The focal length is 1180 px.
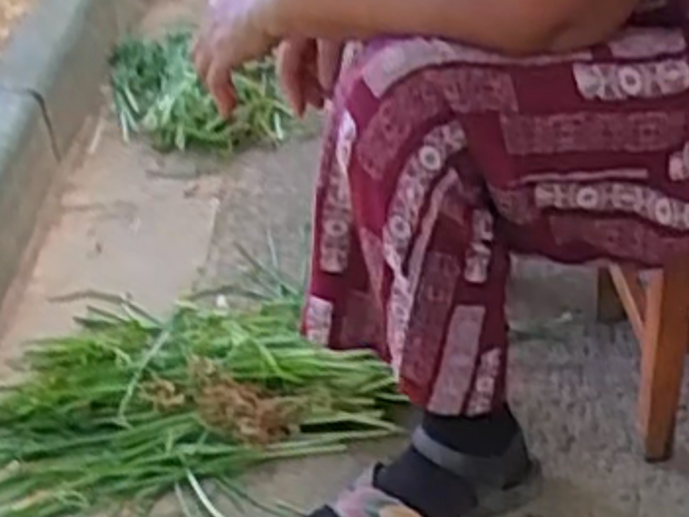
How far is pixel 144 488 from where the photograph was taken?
1215 millimetres

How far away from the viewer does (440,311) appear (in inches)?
37.66

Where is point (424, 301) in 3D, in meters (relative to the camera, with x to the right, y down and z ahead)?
(0.065, 0.035, 0.949)

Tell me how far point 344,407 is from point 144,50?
3.842 feet

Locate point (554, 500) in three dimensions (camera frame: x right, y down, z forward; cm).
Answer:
(20.3, 23.3, 112.5)

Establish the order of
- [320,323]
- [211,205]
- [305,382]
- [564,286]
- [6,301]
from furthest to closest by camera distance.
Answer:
[211,205] > [6,301] > [564,286] > [305,382] > [320,323]

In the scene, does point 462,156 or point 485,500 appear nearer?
point 462,156

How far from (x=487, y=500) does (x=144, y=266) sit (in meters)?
0.676

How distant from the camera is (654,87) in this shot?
89.0 cm

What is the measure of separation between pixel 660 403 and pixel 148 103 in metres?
1.148

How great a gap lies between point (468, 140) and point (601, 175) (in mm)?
112

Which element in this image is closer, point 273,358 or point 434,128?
point 434,128

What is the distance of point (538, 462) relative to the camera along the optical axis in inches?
45.68

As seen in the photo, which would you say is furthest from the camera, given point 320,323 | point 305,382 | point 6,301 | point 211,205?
point 211,205

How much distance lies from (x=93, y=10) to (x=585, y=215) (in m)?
1.449

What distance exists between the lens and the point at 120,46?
7.593 ft

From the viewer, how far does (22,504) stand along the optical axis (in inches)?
48.13

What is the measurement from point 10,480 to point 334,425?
1.116 ft

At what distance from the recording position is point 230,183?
1793 mm

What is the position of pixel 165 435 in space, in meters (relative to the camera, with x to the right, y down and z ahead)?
(-0.185, 0.184, 1.248)

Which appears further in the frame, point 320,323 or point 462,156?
point 320,323

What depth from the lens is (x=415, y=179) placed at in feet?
2.926

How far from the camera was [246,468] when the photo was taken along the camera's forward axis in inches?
48.46
